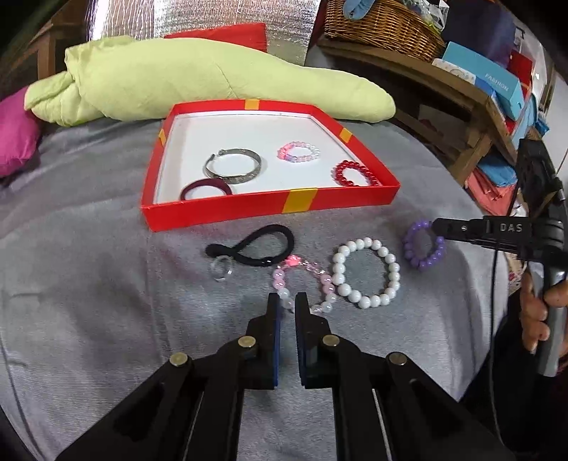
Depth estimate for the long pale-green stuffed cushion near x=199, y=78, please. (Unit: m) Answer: Approximately 0.269 m.
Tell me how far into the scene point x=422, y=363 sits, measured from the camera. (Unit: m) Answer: That's 0.130 m.
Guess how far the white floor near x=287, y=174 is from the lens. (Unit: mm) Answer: 234 mm.
